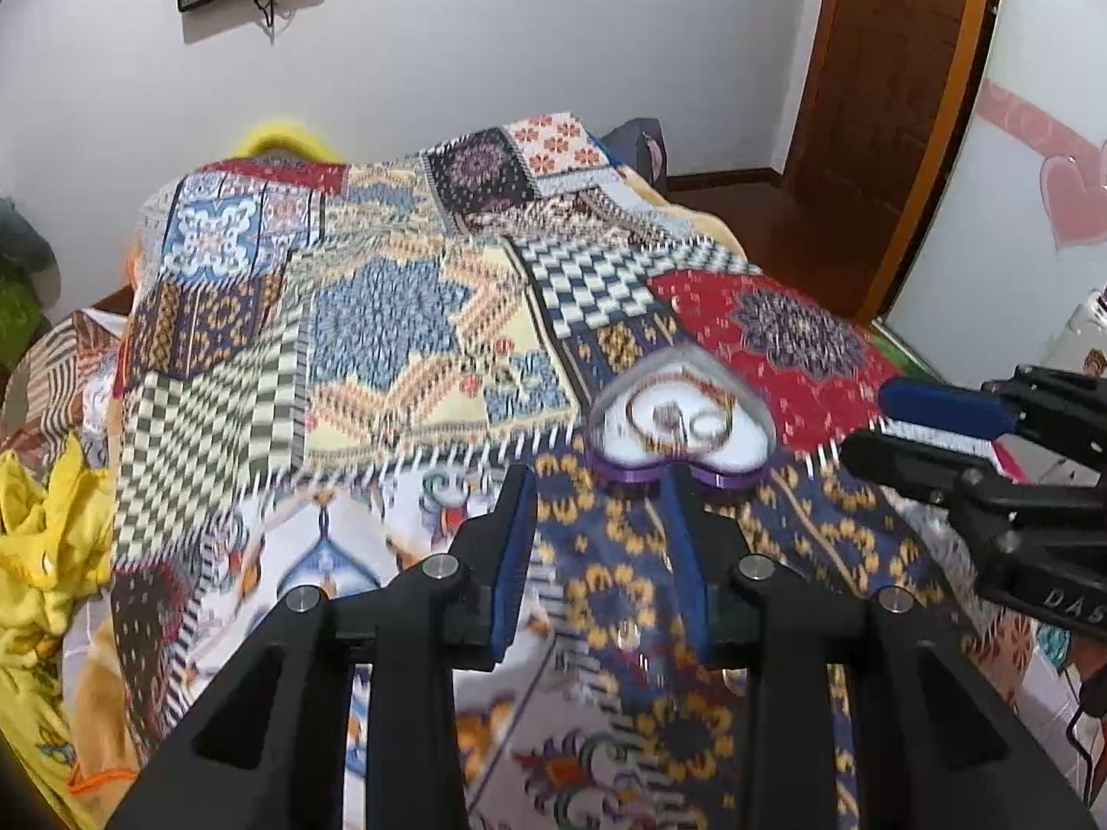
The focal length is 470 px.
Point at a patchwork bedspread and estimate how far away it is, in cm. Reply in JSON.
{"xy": [387, 320], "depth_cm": 30.4}
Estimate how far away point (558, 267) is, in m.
0.374
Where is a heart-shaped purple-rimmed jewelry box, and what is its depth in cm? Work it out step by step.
Pixel: (680, 421)
Edges: (591, 410), (771, 419)
Size in the image = √((771 − 591)² + (419 − 410)²) = 180 px
Physical size ≈ 9.7 cm
Depth = focal length × physical size / size in the image = 470 × 9.7 / 180 = 25.3 cm
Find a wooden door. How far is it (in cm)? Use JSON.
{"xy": [896, 51], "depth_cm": 123.1}
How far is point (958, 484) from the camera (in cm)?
10.6
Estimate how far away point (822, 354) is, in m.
0.320
